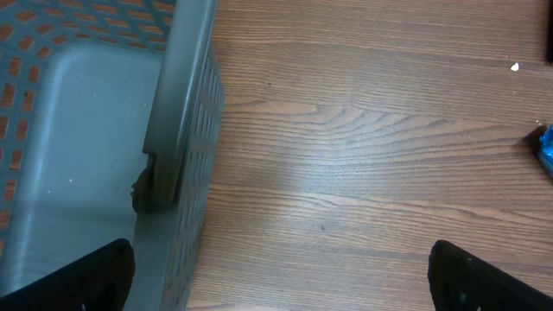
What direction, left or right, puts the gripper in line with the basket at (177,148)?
Left
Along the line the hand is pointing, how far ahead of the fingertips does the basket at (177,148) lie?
0.067 metres
